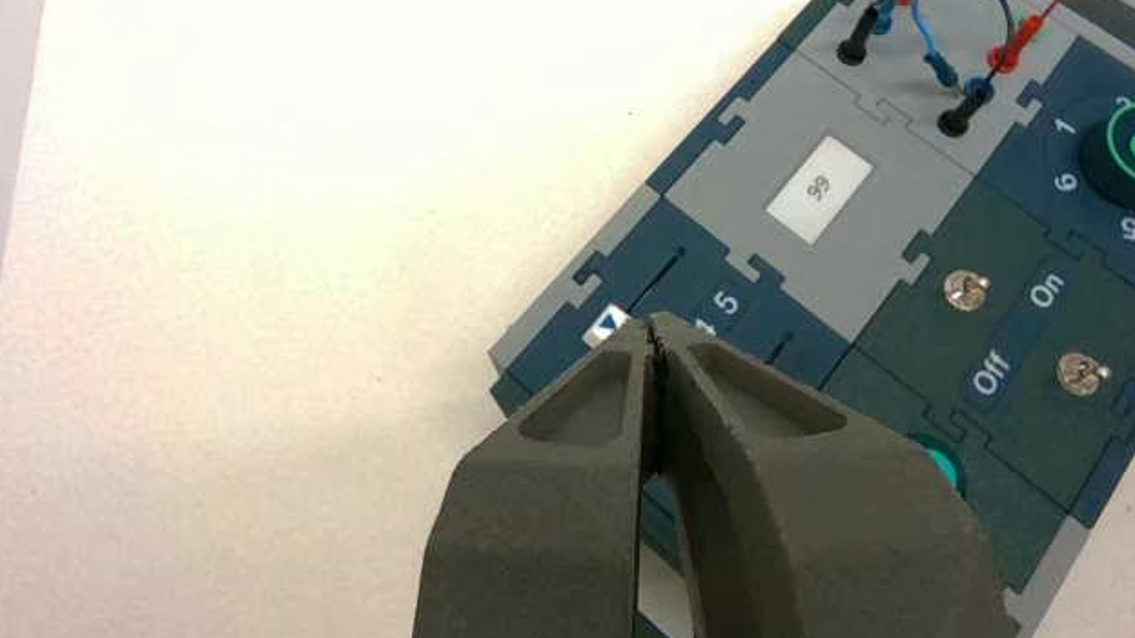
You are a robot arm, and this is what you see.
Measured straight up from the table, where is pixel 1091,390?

about 89mm

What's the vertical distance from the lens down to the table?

about 407mm

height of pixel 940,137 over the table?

about 87mm

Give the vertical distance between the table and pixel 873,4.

about 101mm

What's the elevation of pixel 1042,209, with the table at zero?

about 88mm

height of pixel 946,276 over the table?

about 88mm

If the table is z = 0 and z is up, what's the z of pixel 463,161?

about 0mm

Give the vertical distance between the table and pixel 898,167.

about 87mm

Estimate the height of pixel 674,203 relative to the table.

about 88mm

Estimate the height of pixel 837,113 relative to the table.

about 87mm

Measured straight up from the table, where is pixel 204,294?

about 0mm

